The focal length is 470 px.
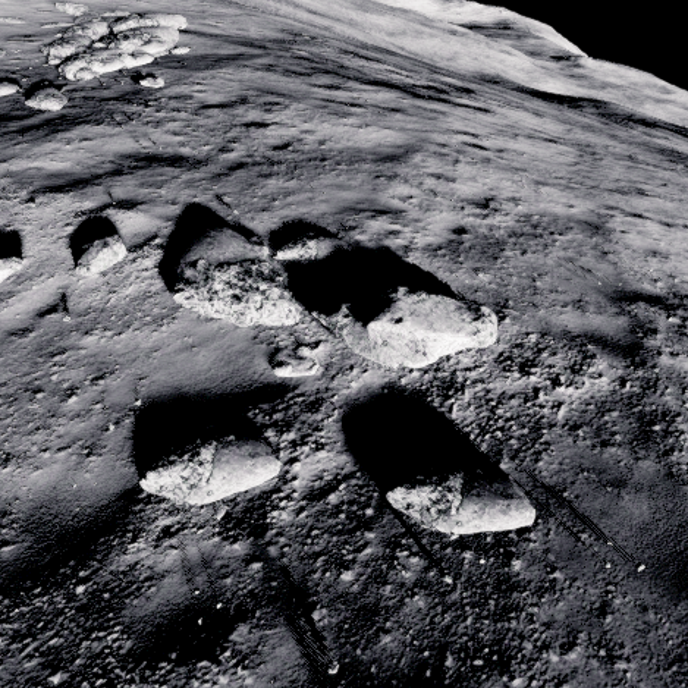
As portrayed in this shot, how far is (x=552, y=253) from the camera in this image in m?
7.65

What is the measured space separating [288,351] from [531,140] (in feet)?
42.3

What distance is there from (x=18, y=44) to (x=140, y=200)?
399 inches

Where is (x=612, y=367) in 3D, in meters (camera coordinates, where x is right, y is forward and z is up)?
(3.05, 5.50, -0.23)

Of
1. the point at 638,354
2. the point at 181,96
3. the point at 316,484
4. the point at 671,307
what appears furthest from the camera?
the point at 181,96

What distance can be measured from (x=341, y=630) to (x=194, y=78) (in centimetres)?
1179

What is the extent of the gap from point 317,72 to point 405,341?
39.3 feet

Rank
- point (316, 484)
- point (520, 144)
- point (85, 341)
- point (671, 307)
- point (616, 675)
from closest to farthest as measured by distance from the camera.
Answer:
point (616, 675), point (316, 484), point (85, 341), point (671, 307), point (520, 144)

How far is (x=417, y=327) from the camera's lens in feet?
16.4

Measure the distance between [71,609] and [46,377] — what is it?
2.39 meters

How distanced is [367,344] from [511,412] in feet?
5.30

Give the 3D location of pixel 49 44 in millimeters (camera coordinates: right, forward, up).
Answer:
(-8192, 11986, 8325)

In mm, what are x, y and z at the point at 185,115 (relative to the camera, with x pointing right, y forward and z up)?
(-3392, 9479, 4917)

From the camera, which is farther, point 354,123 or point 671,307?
point 354,123

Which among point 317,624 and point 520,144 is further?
point 520,144

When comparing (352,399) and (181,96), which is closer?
(352,399)

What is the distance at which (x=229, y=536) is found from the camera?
3849mm

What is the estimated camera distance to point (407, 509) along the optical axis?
3953 mm

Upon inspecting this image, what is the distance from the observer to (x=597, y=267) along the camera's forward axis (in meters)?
7.51

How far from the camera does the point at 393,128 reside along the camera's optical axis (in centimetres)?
1071

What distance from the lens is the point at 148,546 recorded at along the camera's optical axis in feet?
12.2

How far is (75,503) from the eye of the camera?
394 cm

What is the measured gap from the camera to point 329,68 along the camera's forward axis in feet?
48.0
